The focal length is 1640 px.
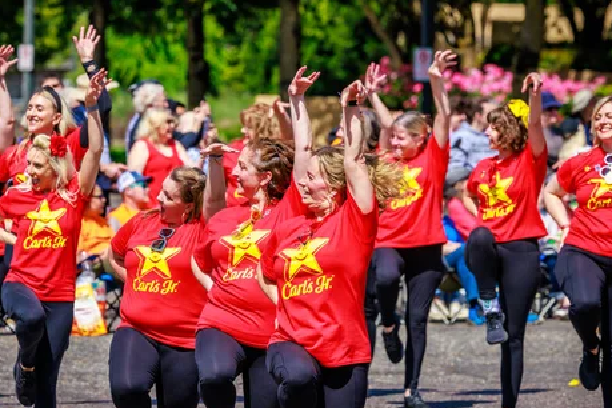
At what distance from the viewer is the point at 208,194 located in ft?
27.0

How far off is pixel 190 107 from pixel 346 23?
18.0 meters

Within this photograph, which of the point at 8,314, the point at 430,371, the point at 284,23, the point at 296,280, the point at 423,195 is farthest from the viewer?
the point at 284,23

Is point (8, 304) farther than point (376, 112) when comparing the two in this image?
No

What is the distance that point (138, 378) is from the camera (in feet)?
26.0

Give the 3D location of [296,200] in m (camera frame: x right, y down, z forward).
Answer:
(-0.04, -0.02, 7.80)

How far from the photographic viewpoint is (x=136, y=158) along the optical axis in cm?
1450

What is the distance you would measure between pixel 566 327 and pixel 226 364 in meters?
9.05

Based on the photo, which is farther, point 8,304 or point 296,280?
point 8,304

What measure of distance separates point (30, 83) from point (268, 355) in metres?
32.6

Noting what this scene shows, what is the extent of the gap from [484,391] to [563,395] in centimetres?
61

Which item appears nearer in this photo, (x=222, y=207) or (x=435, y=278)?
(x=222, y=207)

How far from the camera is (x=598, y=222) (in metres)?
9.86

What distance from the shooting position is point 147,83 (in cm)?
1518

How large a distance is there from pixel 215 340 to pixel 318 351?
2.33 feet

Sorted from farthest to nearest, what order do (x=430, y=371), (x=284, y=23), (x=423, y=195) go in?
(x=284, y=23)
(x=430, y=371)
(x=423, y=195)

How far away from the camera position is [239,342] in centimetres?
768

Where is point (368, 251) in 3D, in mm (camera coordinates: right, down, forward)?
(278, 210, 7255)

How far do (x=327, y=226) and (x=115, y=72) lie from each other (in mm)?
44914

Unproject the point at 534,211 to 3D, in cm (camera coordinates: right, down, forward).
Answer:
(147, 5, 1059)

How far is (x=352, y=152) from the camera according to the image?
23.7 feet

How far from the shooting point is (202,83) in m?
31.0

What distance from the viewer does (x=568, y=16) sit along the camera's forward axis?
41.0 metres
